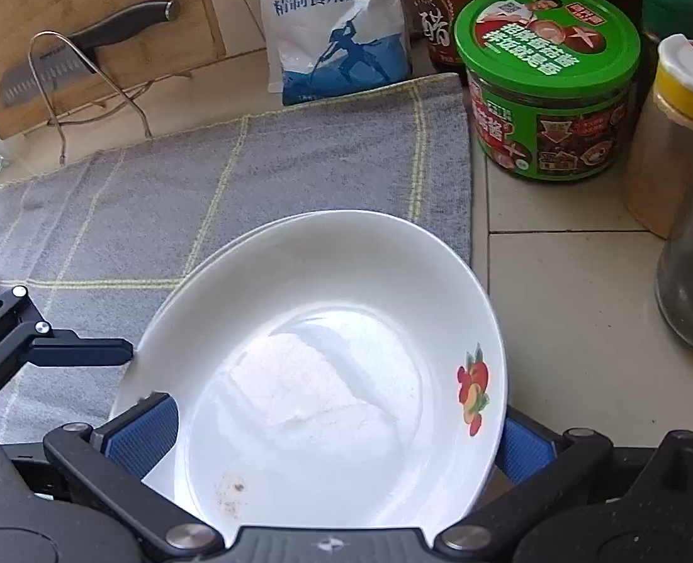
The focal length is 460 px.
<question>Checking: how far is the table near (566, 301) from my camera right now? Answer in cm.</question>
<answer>Depth: 21.1 cm.</answer>
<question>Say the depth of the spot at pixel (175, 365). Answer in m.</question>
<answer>About 0.186 m.</answer>
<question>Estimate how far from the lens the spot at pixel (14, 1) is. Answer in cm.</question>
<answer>33.5 cm.</answer>
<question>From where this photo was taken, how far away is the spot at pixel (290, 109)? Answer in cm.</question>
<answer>Approximately 34.8 cm.</answer>
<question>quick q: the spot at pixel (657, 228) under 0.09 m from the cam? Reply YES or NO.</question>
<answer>NO</answer>
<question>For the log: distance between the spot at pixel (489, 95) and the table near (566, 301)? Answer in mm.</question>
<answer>Estimated: 109 mm.</answer>
